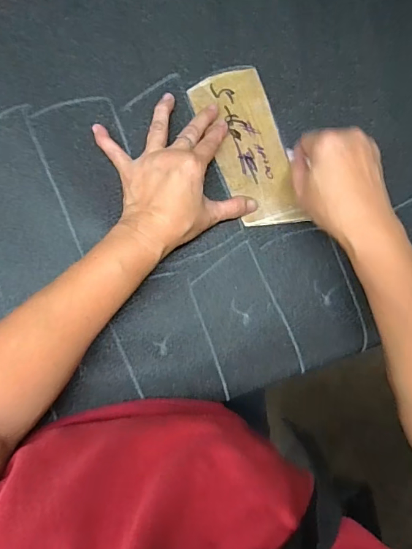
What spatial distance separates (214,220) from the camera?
1.238ft

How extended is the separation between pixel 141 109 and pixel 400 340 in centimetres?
30.6

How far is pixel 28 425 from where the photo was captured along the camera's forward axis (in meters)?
0.299

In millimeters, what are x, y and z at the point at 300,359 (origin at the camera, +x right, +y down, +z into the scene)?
(90, 82, 397)

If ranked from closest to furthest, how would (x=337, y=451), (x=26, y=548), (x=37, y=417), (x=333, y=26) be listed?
1. (x=26, y=548)
2. (x=37, y=417)
3. (x=333, y=26)
4. (x=337, y=451)

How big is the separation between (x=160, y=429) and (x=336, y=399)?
1.014 m

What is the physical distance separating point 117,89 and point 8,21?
11.2 centimetres

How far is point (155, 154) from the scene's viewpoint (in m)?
0.360

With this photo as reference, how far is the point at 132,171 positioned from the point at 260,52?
7.24 inches

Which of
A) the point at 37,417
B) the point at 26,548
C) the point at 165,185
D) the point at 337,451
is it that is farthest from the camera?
the point at 337,451

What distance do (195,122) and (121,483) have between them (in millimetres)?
300

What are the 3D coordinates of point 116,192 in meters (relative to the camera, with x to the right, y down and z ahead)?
(-0.083, -0.076, 0.383)

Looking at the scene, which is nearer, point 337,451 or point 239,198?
point 239,198

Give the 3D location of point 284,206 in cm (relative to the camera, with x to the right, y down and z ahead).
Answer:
(7.8, -6.7, 41.2)

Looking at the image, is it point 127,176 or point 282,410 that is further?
point 282,410

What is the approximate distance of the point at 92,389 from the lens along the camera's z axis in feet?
1.191

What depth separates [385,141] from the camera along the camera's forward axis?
1.430ft

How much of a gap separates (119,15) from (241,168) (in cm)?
18.6

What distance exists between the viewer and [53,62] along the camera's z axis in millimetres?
382

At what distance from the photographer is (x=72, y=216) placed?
37.3 centimetres

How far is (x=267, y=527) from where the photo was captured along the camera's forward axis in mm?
227

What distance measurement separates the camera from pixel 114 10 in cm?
39.4

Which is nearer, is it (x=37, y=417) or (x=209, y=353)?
(x=37, y=417)
